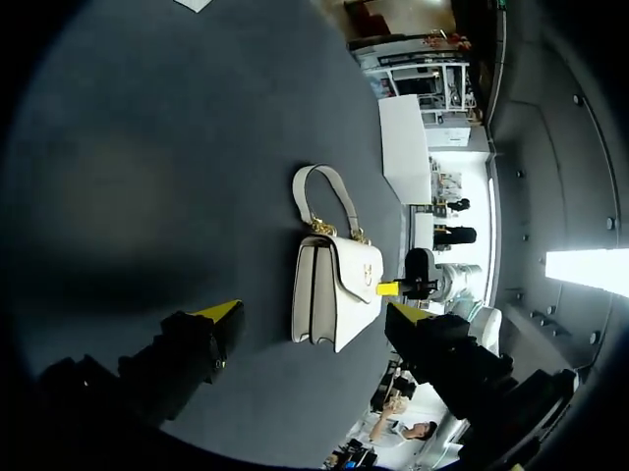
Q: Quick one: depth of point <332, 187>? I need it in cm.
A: 32.3 centimetres
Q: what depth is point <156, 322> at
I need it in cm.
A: 10.9 centimetres
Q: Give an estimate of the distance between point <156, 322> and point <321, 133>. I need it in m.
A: 0.313 metres
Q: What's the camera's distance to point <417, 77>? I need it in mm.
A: 2274 millimetres
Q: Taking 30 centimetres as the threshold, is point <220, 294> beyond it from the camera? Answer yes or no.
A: No
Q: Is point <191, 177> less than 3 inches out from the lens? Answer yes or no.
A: No
